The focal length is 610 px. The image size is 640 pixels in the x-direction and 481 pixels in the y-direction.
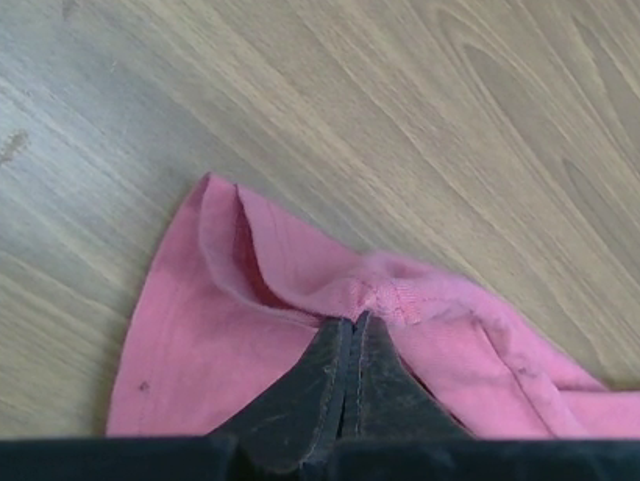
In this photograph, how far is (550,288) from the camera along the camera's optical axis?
35.3 centimetres

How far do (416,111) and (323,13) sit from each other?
0.07 m

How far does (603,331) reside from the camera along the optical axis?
37.2 cm

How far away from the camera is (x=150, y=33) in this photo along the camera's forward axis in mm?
260

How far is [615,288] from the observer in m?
0.38

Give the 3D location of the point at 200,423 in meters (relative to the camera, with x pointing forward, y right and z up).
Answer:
(0.263, -0.050, -0.078)

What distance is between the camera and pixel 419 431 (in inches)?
3.07

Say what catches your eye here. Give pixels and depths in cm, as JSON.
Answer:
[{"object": "red t-shirt", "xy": [501, 364], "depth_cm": 32.2}]

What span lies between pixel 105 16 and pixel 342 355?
199 mm

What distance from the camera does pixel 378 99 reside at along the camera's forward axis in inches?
12.00

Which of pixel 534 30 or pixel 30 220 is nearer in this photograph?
pixel 30 220

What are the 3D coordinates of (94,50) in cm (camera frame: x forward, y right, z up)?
(25.1, -8.8, 7.4)

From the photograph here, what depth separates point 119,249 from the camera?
0.833 ft

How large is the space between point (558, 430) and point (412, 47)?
225mm

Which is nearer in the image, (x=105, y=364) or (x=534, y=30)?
(x=105, y=364)

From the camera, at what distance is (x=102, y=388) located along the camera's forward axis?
0.25 m

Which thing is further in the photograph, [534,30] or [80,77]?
[534,30]

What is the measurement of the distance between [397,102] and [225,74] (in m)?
0.09
